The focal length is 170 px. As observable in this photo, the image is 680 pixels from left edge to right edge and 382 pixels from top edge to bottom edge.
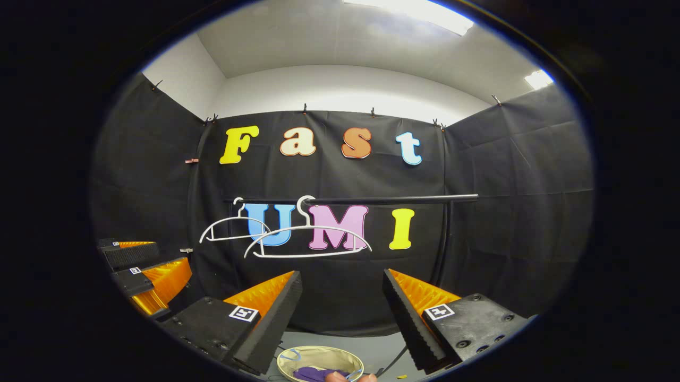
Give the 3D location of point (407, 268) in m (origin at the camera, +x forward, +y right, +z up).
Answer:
(0.921, 0.409, -0.522)

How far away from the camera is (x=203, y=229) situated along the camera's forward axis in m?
0.854

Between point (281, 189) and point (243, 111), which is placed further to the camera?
point (243, 111)

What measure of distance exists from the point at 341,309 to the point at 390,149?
48.05 inches

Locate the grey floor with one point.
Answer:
(372, 347)

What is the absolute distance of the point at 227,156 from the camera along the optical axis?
929 mm

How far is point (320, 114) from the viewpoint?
1.053 metres

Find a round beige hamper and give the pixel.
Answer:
[319,356]

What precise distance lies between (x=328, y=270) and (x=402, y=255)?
45.1 centimetres

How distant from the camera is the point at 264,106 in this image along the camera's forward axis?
1260 millimetres

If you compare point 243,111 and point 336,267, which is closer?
point 336,267

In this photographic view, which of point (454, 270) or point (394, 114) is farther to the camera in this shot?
point (394, 114)

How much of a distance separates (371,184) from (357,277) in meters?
0.636

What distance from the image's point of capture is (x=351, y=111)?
1.121 meters

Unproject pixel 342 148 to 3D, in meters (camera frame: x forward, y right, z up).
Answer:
(1.026, 0.004, 0.327)

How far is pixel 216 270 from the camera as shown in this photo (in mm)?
822

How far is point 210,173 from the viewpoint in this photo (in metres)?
0.903

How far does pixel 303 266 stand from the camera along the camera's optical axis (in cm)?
86.7

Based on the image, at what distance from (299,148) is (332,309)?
115.8 centimetres

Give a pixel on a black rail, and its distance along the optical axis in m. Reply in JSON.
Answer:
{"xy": [360, 201], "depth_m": 0.378}
